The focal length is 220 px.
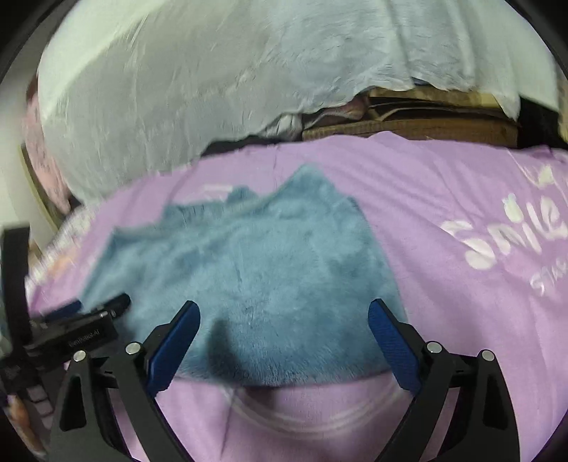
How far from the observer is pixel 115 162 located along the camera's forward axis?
1.909ft

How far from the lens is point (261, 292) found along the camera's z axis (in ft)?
0.477

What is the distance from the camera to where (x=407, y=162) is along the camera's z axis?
22.8 centimetres

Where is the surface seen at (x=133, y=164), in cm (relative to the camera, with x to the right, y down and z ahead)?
(-53.4, -27.0, 59.6)

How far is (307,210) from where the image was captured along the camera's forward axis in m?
0.194

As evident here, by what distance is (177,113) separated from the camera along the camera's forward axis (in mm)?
498

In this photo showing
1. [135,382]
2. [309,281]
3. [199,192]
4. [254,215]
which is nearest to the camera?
[135,382]

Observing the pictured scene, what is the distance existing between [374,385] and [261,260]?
4.65 inches

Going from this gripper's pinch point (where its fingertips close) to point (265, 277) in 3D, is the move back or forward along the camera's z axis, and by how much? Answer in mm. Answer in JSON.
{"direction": "forward", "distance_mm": 24}

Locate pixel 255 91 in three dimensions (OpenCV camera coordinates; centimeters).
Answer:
(-7.7, -37.4, 45.2)

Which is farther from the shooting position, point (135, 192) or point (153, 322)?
point (135, 192)

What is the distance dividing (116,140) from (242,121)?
1.549 feet

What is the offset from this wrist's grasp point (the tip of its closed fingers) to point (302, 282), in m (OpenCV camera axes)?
(0.010, -0.009, 0.012)

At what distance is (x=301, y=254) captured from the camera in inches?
6.19

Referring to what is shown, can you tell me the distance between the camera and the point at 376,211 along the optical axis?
0.210 meters

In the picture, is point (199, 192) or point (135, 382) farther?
point (199, 192)

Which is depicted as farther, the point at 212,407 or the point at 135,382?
the point at 212,407

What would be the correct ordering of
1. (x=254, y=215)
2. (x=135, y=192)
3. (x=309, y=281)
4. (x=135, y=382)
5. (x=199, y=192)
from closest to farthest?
(x=135, y=382) → (x=309, y=281) → (x=254, y=215) → (x=199, y=192) → (x=135, y=192)

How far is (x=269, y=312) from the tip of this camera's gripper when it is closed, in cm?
1.5

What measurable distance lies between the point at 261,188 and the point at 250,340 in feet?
0.712

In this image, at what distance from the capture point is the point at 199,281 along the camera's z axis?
6.50 inches

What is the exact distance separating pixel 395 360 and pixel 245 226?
0.558ft

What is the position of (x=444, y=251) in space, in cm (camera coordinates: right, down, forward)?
(13.4, 0.9, 15.0)

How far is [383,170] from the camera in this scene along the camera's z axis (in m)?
0.236

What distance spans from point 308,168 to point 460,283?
180 mm

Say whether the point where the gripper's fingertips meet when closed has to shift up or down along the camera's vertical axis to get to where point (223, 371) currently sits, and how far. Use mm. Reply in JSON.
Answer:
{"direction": "down", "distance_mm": 43}

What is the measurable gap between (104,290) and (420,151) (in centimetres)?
43.8
